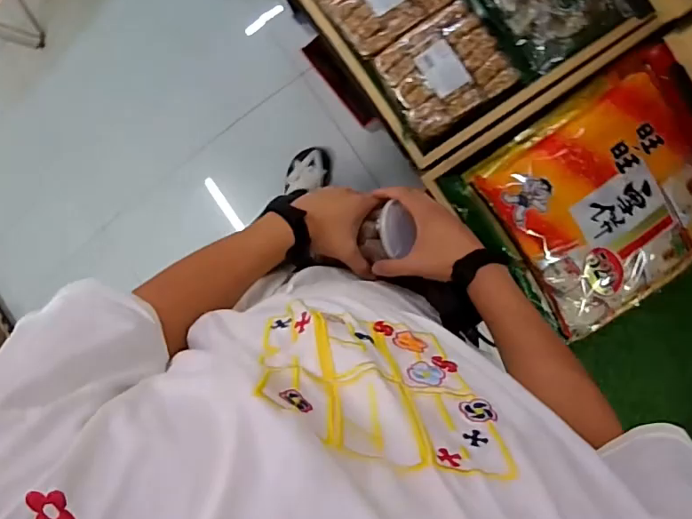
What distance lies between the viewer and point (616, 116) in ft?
2.55

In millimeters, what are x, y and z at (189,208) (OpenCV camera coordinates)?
(-502, -160, 1698)

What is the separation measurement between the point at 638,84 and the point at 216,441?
2.745 feet

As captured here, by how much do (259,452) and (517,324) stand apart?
378mm

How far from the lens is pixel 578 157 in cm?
79.2

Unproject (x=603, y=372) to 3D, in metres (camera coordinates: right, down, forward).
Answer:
(0.503, 0.228, 0.973)

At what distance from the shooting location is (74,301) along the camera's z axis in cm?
40.9

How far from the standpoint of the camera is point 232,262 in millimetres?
547

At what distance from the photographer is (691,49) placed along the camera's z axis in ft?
1.52

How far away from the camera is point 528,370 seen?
53.1 cm

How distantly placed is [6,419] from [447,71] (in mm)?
807

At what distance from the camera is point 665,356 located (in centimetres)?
105.7

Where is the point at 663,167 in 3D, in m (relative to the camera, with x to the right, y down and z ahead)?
(0.520, -0.142, 0.777)

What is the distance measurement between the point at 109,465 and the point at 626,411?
39.79 inches

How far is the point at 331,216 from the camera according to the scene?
0.64 metres

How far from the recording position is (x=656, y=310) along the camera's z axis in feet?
3.85
